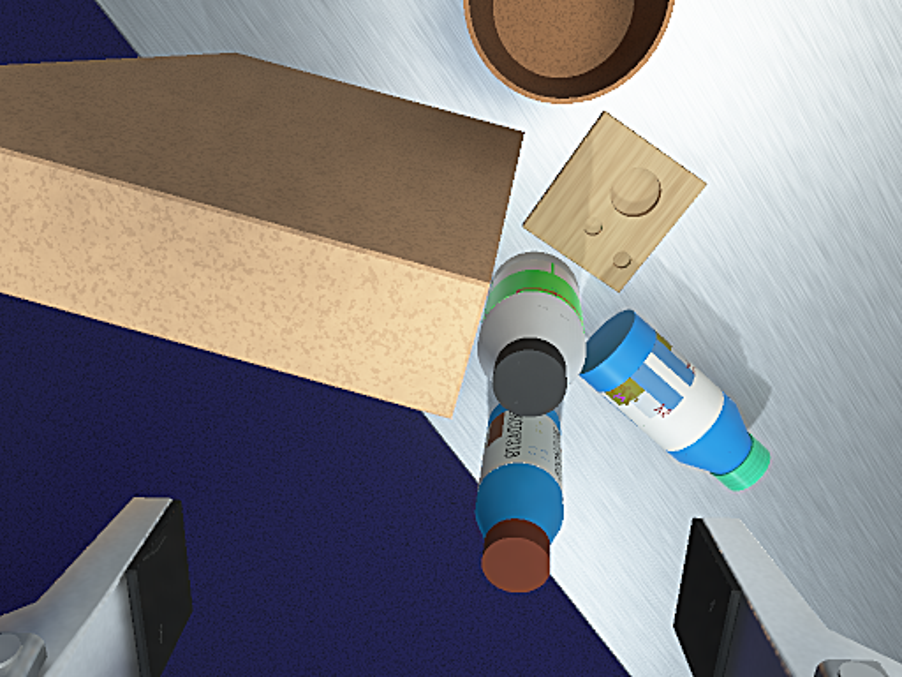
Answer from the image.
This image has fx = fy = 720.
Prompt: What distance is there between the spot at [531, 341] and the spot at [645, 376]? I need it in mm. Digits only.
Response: 90

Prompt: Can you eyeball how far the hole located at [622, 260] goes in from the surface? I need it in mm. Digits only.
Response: 4

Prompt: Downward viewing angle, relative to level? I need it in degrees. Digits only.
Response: 66

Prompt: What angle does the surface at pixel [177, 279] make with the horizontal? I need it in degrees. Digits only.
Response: 0

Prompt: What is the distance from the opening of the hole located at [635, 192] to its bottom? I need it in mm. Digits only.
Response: 6

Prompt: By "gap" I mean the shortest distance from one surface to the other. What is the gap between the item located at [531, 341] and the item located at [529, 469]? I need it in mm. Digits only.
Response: 37

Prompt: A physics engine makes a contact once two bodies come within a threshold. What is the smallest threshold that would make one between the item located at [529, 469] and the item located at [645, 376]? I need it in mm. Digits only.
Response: 33

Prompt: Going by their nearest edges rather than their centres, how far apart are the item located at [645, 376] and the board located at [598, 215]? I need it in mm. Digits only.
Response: 10

